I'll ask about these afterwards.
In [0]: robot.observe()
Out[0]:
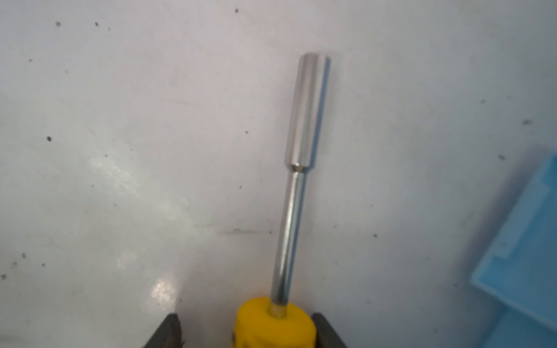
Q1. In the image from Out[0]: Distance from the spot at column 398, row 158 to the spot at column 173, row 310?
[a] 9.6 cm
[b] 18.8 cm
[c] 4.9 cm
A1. a

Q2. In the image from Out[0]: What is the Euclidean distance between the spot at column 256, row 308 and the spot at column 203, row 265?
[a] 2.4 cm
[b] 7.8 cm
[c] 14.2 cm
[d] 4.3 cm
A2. a

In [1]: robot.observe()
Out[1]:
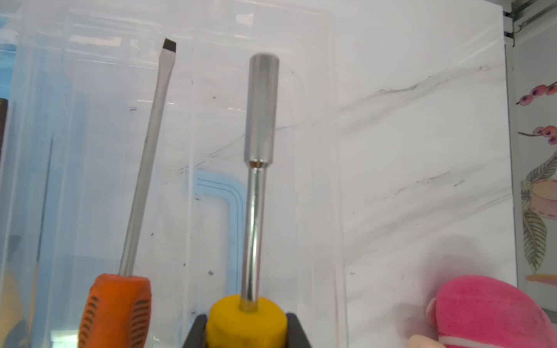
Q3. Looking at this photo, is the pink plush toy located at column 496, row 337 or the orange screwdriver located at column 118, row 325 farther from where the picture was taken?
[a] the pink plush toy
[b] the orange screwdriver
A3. a

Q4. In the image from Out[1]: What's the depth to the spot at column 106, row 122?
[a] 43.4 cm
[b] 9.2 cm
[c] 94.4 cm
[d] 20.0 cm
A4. d

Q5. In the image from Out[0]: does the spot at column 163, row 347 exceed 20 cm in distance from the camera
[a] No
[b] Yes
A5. a

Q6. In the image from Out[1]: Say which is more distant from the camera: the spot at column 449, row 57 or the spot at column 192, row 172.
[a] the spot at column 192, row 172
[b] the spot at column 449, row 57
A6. b

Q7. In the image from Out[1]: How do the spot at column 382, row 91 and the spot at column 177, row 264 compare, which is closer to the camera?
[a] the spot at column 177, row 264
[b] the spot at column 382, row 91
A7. a

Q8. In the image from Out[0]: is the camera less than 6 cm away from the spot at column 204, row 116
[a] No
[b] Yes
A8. a

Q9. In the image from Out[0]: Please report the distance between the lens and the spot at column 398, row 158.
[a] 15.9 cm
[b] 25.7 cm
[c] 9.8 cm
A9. c

